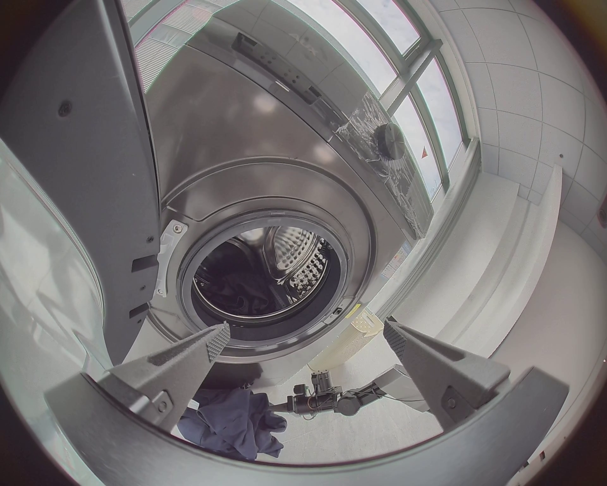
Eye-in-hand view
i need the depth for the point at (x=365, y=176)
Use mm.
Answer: 231 millimetres
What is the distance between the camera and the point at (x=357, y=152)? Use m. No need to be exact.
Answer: 0.21 metres
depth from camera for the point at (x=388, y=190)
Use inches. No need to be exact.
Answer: 10 inches
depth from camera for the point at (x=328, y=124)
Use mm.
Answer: 173 millimetres
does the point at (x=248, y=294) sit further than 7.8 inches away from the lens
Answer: yes
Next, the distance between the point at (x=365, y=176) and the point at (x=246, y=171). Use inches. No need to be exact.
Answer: 7 inches
